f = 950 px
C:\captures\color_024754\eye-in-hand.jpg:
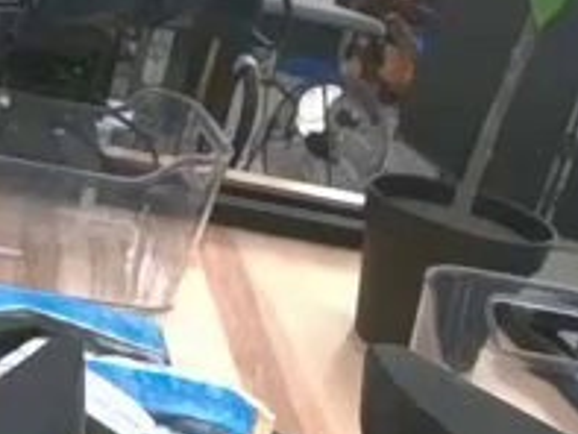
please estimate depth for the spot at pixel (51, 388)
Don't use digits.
nine centimetres

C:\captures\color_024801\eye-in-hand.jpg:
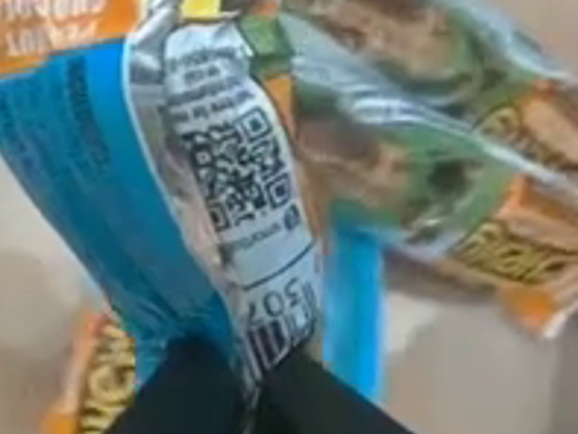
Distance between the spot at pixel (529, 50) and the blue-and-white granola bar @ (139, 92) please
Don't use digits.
fourteen centimetres

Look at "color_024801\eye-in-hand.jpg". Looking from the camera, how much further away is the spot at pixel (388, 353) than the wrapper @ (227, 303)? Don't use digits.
thirteen centimetres

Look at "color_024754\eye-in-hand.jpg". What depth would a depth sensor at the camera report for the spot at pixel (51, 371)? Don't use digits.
nine centimetres

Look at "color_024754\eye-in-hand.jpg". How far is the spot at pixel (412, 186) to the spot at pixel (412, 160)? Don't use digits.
three hundred eighty-five centimetres

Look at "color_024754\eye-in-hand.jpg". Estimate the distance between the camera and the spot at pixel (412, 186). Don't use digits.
sixty-eight centimetres

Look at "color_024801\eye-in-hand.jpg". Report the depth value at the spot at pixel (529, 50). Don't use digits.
twenty-one centimetres

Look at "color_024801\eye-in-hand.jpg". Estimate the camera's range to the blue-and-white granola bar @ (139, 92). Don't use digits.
nine centimetres

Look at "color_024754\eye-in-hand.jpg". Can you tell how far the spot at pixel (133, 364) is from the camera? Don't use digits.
forty-six centimetres

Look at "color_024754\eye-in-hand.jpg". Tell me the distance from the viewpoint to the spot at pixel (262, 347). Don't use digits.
fifty-eight centimetres

